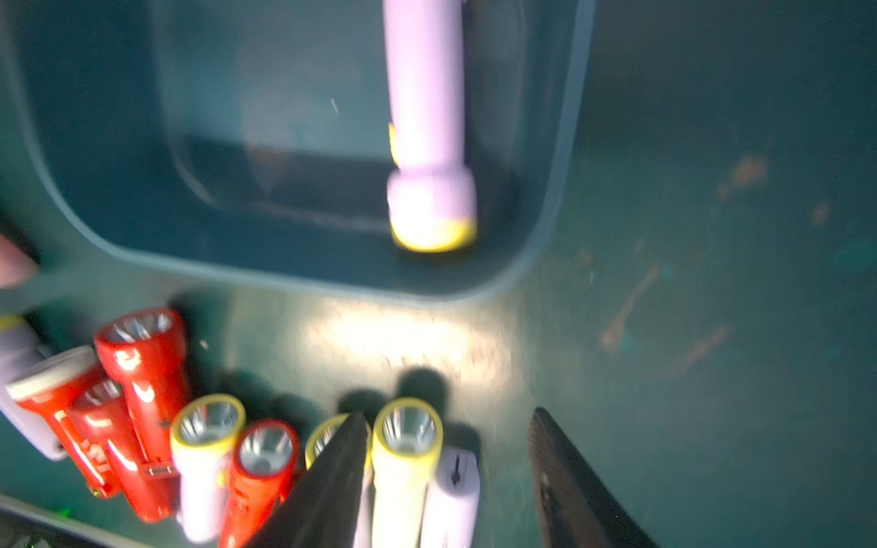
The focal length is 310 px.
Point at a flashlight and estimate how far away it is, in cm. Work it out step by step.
Pixel: (406, 446)
Opposite edges: (374, 472), (432, 474)
Span in the image = sqrt((432 - 374)**2 + (474 - 472)**2) = 58 px
Actual span ~ 3.8 cm
Distance = focal length * actual span / span in the image = 310 * 3.8 / 58 = 20.3 cm
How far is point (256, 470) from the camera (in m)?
0.223
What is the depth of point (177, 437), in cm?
22.0
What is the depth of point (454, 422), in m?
0.229
